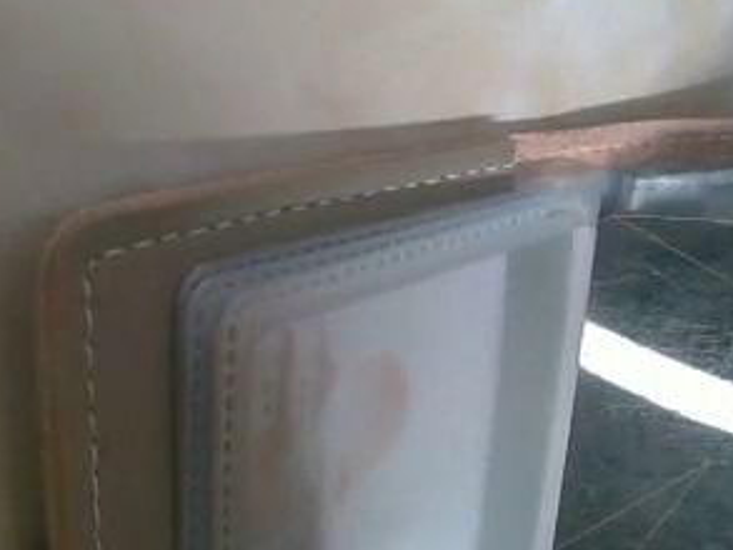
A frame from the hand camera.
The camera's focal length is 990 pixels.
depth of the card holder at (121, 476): 8.2 cm
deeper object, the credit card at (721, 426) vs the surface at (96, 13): The credit card at (721, 426)
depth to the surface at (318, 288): 9.1 cm
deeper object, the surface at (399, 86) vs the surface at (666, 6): The surface at (666, 6)
